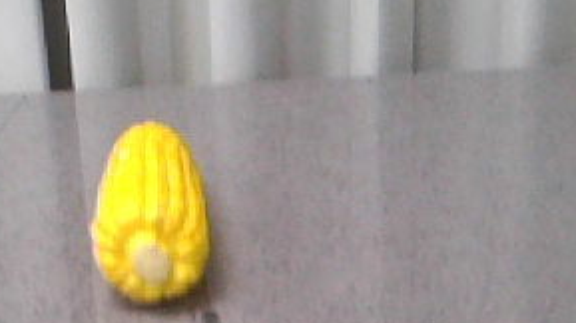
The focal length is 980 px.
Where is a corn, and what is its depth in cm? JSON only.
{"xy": [152, 208], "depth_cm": 40.5}
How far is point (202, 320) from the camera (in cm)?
40.2
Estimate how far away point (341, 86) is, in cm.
76.2
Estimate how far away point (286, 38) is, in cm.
79.0
